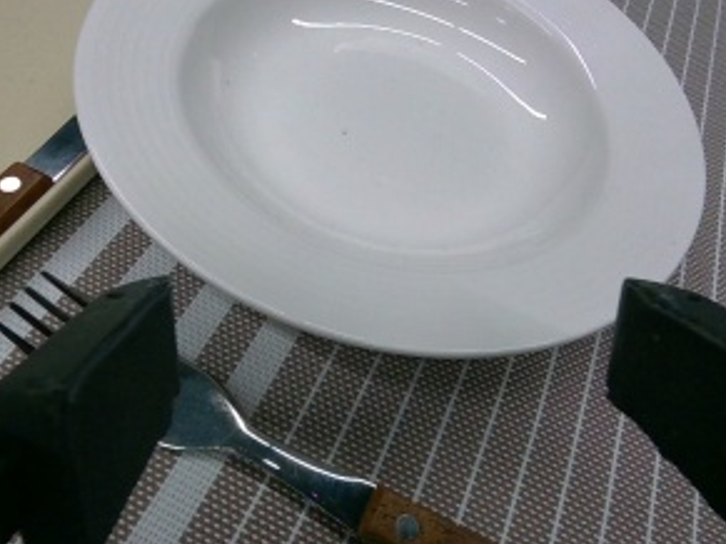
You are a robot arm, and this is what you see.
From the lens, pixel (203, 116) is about 6.9 in away.
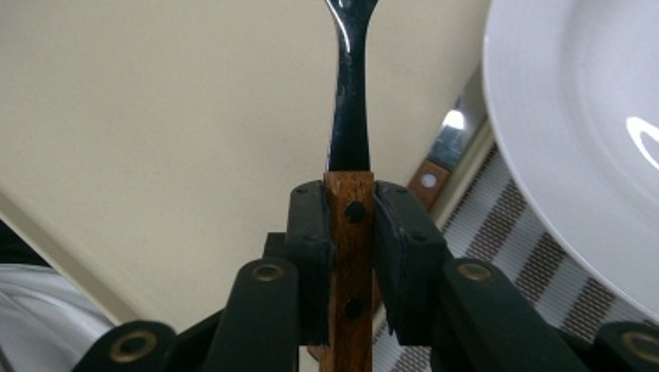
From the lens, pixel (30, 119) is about 8.9 in away.
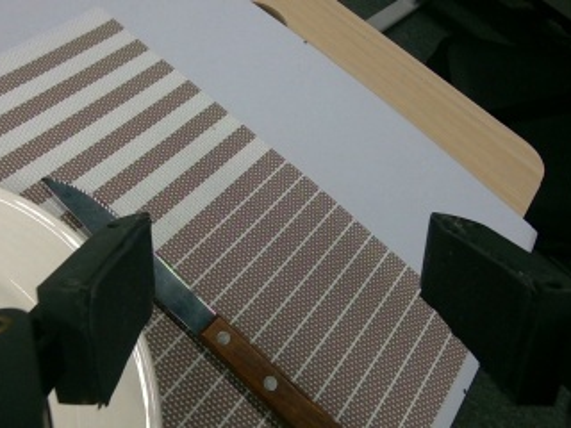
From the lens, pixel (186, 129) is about 8.6 in away.
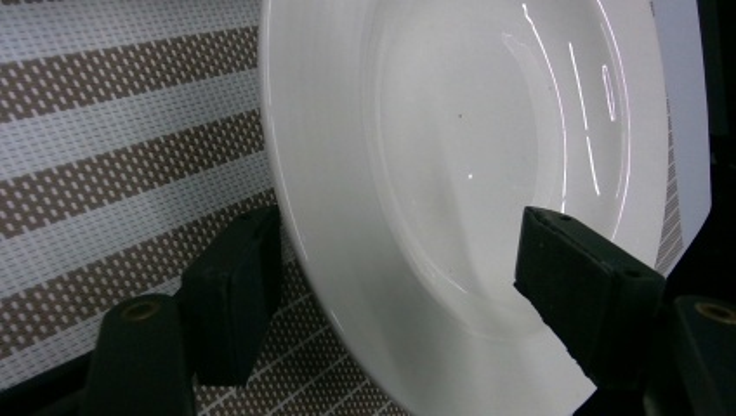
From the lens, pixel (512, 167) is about 6.4 in away.
